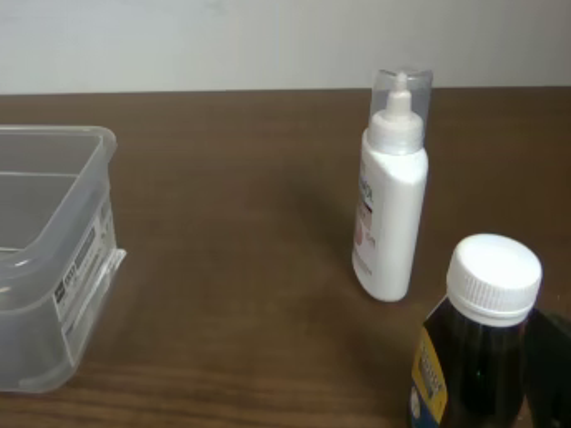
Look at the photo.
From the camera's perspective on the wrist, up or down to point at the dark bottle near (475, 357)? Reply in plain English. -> The gripper, to aim squarely at the dark bottle near (475, 357), must move in the image down.
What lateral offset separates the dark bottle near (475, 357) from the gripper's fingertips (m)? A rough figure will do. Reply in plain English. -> Seen from the wrist camera, the dark bottle near (475, 357) is offset from the fingertips by 0.09 m to the right.
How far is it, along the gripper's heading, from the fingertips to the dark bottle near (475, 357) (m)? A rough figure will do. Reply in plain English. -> The along-axis distance from the fingertips to the dark bottle near (475, 357) works out to 0.08 m.
